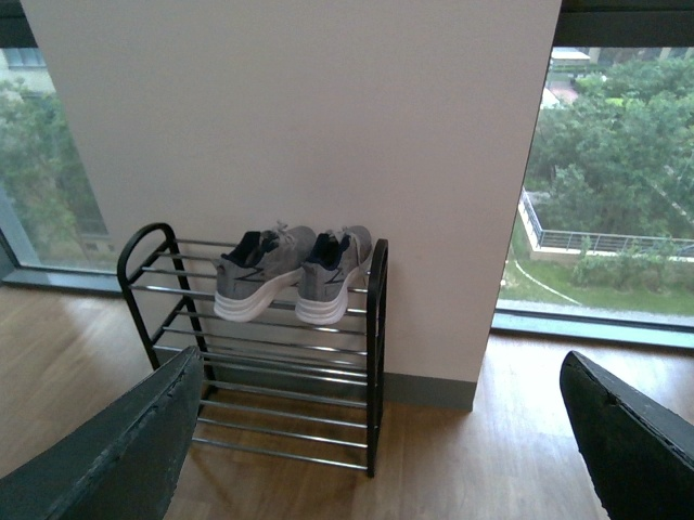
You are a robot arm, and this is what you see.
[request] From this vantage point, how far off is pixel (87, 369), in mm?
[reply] The depth is 1321 mm.
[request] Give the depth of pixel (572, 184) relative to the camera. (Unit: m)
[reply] 0.976 m or so.
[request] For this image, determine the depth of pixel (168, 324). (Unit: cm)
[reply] Roughly 91.6 cm from the viewpoint.
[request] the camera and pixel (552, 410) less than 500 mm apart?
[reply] no
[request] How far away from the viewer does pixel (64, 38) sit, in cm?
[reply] 67.1 cm.
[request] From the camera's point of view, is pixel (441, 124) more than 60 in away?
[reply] no
